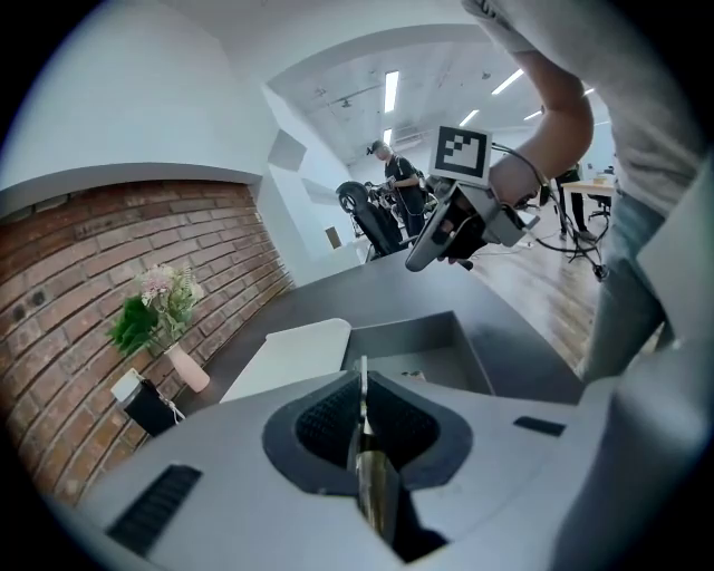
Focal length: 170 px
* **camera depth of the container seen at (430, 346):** 0.191 metres
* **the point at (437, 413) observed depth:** 0.053 metres
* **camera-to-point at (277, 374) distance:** 0.166 metres
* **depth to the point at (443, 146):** 0.133 metres
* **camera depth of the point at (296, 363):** 0.174 metres
